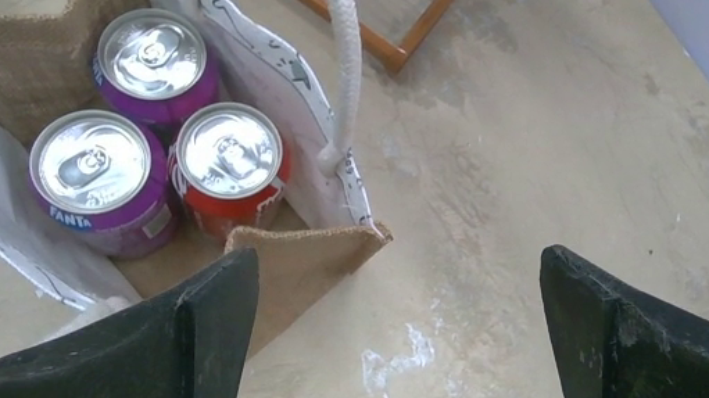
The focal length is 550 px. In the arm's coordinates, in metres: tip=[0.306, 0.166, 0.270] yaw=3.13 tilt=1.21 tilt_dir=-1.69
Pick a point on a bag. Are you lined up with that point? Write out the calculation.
Bag: at (20, 70)
Where the gripper would land if it went straight down: (300, 325)
Gap right in the image ≈ -0.163 m
Gap up in the image ≈ 0.119 m
Image right, in the arm's axes = (cos(yaw), sin(yaw)) = (cos(3.13), sin(3.13)) = (-1.000, 0.012)
Image up, in the arm's axes = (-sin(yaw), cos(yaw)) = (-0.012, -1.000)
Move = gap right × image right + gap up × image up = -0.163 × (-1.000, 0.012) + 0.119 × (-0.012, -1.000) = (0.162, -0.121) m
Target = tip + move = (0.306, 0.166) + (0.162, -0.121) = (0.468, 0.045) m
Length of the move = √(0.162² + (-0.121)²) = 0.202 m
Lined up (within 0.02 m)? 0.202 ≥ 0.02, so no
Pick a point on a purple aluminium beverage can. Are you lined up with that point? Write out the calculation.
Purple aluminium beverage can: at (99, 180)
Where the gripper would land if it went straight down: (300, 325)
Gap right in the image ≈ -0.114 m
Gap up in the image ≈ 0.059 m
Image right, in the arm's axes = (cos(yaw), sin(yaw)) = (cos(3.13), sin(3.13)) = (-1.000, 0.012)
Image up, in the arm's axes = (-sin(yaw), cos(yaw)) = (-0.012, -1.000)
Move = gap right × image right + gap up × image up = -0.114 × (-1.000, 0.012) + 0.059 × (-0.012, -1.000) = (0.113, -0.060) m
Target = tip + move = (0.306, 0.166) + (0.113, -0.060) = (0.419, 0.106) m
Length of the move = √(0.113² + (-0.060)²) = 0.128 m
Lined up (within 0.02 m)? 0.128 ≥ 0.02, so no
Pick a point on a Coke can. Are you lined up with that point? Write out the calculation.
Coke can: at (229, 157)
Where the gripper would land if it went straight down: (300, 325)
Gap right in the image ≈ -0.053 m
Gap up in the image ≈ 0.076 m
Image right, in the arm's axes = (cos(yaw), sin(yaw)) = (cos(3.13), sin(3.13)) = (-1.000, 0.012)
Image up, in the arm's axes = (-sin(yaw), cos(yaw)) = (-0.012, -1.000)
Move = gap right × image right + gap up × image up = -0.053 × (-1.000, 0.012) + 0.076 × (-0.012, -1.000) = (0.052, -0.077) m
Target = tip + move = (0.306, 0.166) + (0.052, -0.077) = (0.358, 0.089) m
Length of the move = √(0.052² + (-0.077)²) = 0.093 m
Lined up (within 0.02 m)? 0.093 ≥ 0.02, so no
